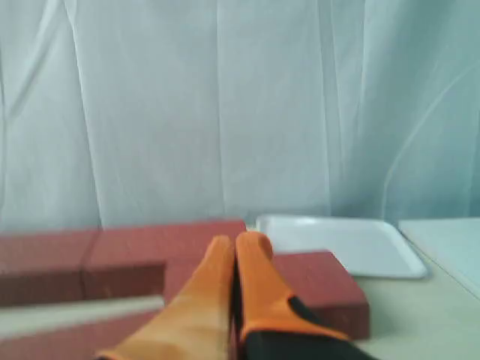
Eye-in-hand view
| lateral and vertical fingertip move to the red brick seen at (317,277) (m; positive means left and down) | (-0.101, +0.220) |
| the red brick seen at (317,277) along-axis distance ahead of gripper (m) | 0.281 |
